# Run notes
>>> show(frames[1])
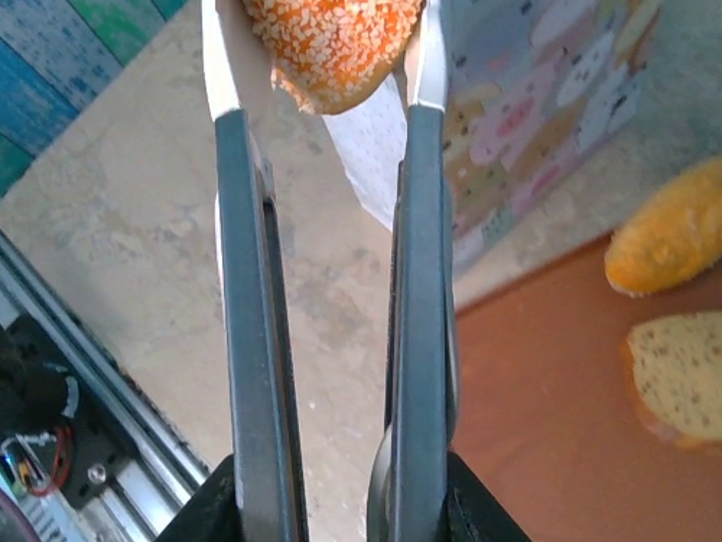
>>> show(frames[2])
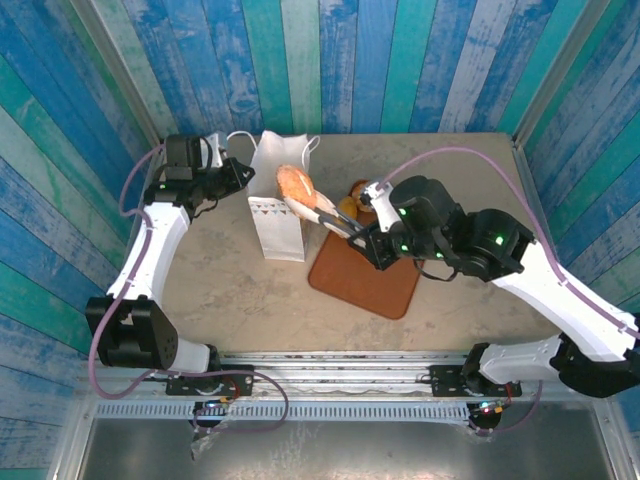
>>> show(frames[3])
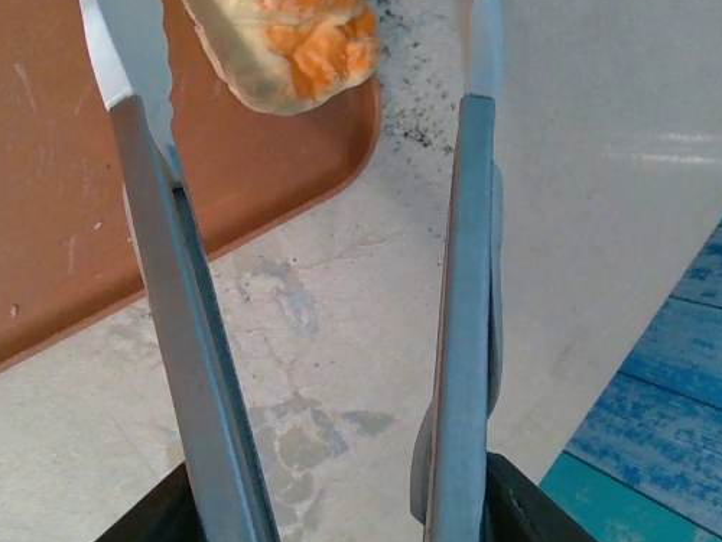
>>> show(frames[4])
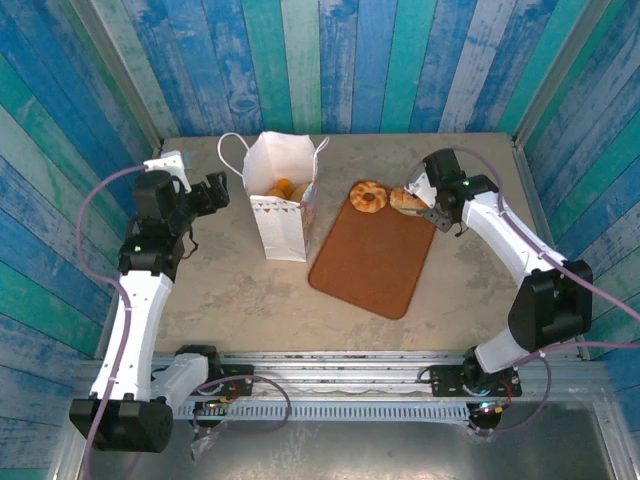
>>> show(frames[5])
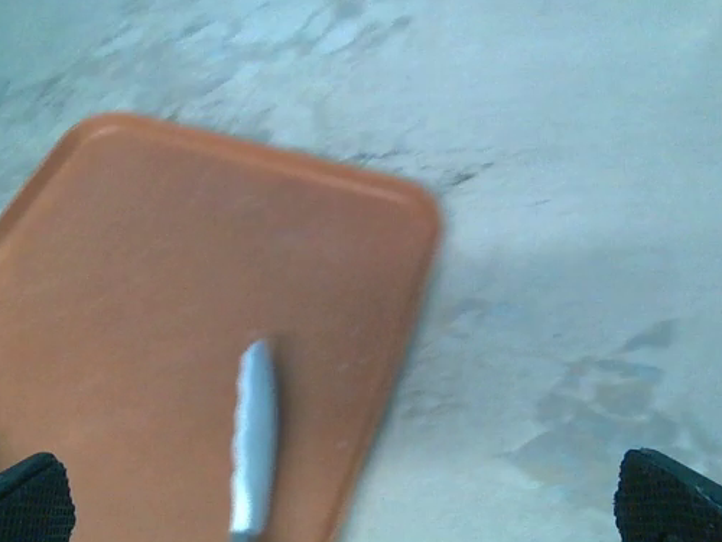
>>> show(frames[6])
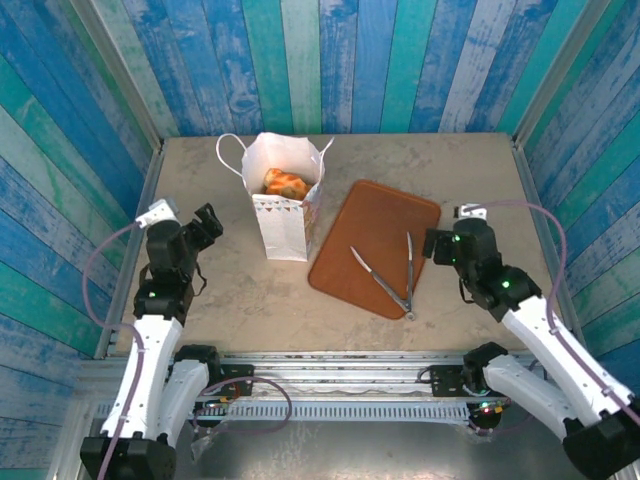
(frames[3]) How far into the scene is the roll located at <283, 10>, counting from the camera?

17.2 cm

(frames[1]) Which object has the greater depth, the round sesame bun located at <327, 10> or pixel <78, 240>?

pixel <78, 240>

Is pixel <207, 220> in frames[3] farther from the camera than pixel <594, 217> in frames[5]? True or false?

false

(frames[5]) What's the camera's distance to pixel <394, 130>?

38.6 cm

